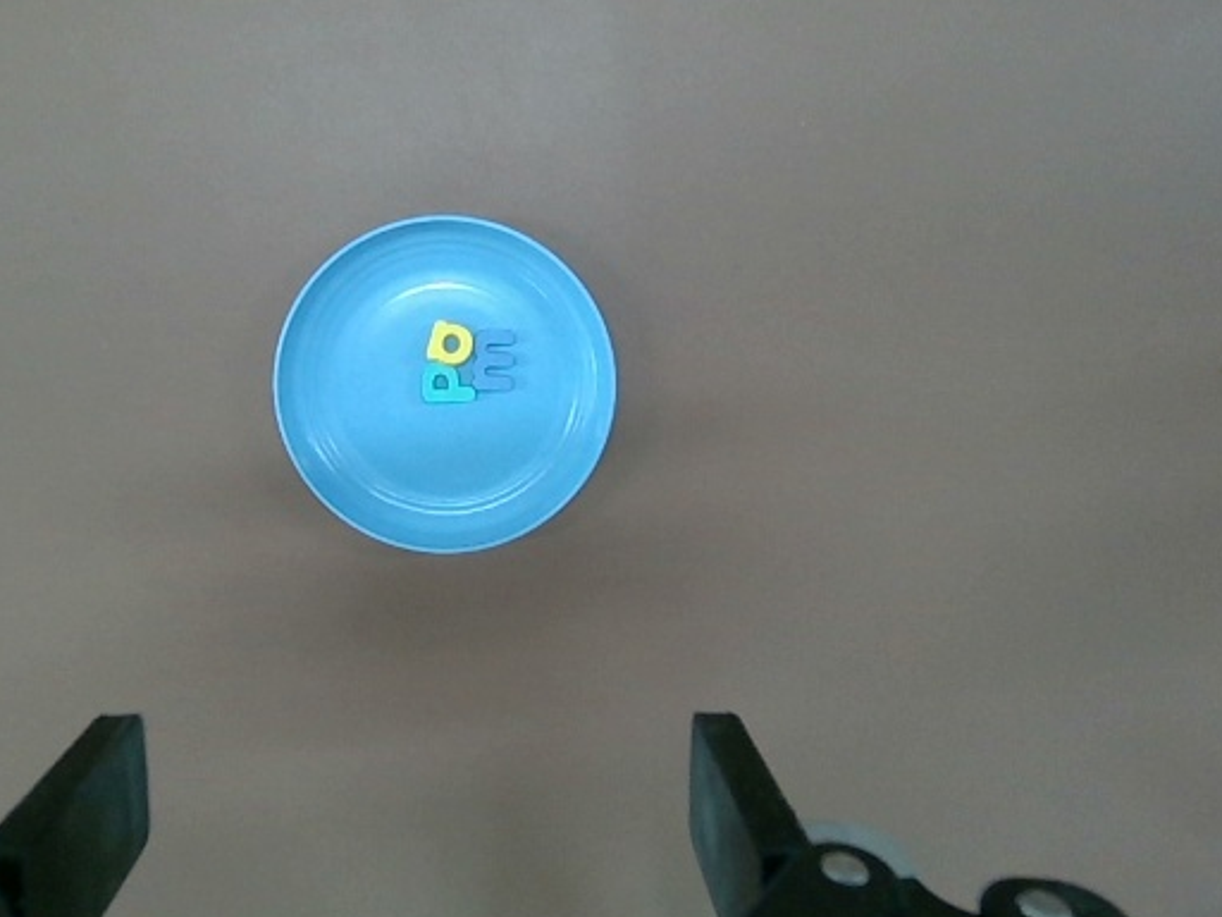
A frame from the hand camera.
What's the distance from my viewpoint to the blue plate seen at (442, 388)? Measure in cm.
Roughly 54.9 centimeters from the viewpoint.

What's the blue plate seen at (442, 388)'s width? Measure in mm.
That'd be about 195 millimeters.

